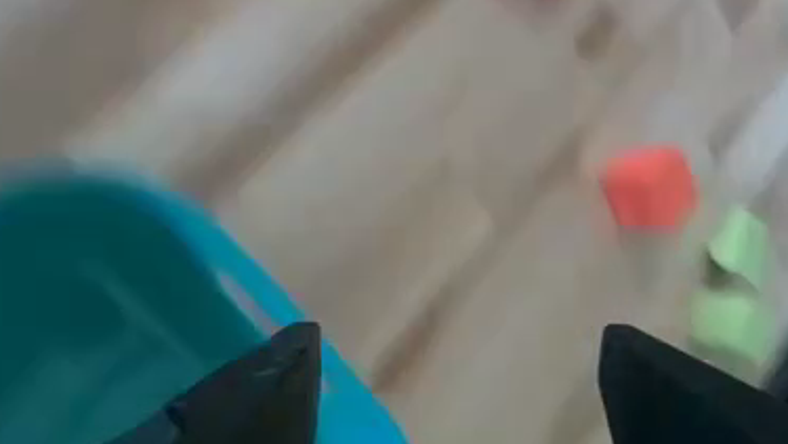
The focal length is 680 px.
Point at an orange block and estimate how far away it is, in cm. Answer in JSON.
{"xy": [646, 177], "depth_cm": 32.0}
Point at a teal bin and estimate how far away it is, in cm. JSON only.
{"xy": [53, 310], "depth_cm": 20.4}
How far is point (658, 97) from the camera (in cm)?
36.0
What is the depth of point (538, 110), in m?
0.31
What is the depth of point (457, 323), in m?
0.29
